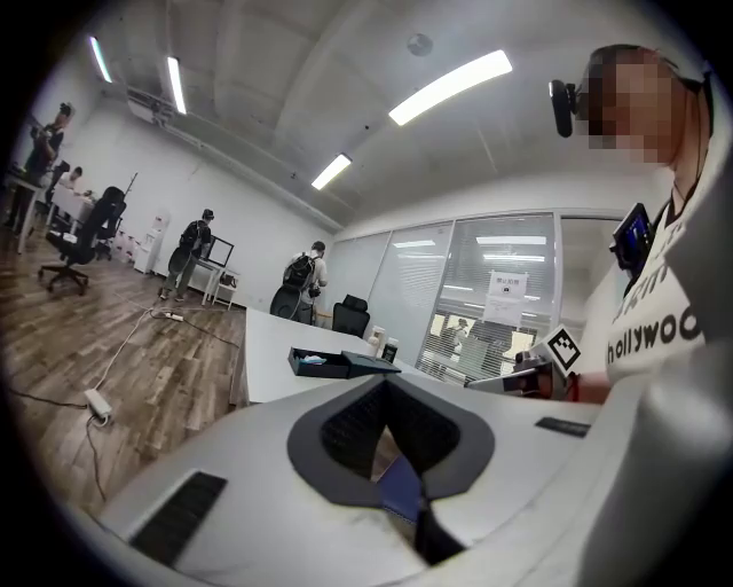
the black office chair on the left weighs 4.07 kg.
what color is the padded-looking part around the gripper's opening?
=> dark grey or black
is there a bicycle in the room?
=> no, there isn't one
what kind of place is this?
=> it's an indoor office or lab-like room with desks, chairs and a wood-look floor.
Which is the far one, the surface at (339,351) or the spot at (318,364)?
=> The surface at (339,351).
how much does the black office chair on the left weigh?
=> 4.07 kg
